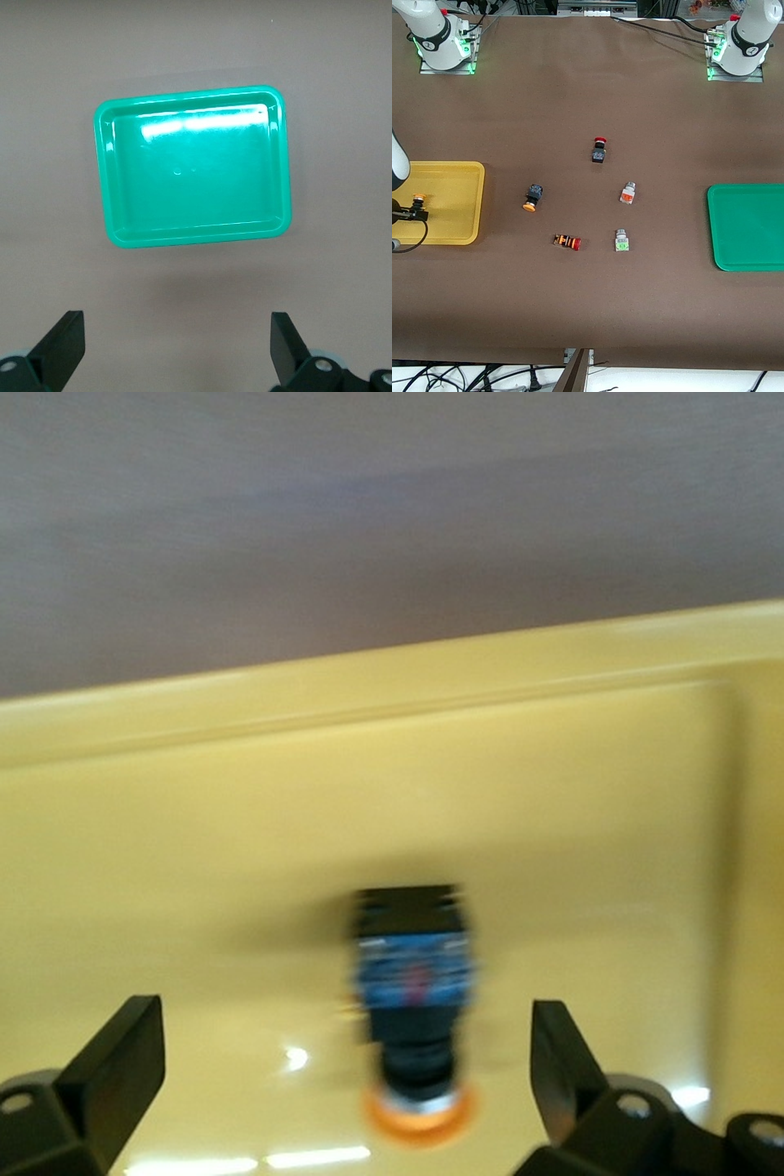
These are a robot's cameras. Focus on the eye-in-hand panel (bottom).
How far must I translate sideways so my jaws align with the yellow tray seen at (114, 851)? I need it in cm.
left: 7.7

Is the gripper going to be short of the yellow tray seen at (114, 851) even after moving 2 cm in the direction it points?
yes

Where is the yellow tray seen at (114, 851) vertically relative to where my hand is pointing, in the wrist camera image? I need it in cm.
up: 3.5

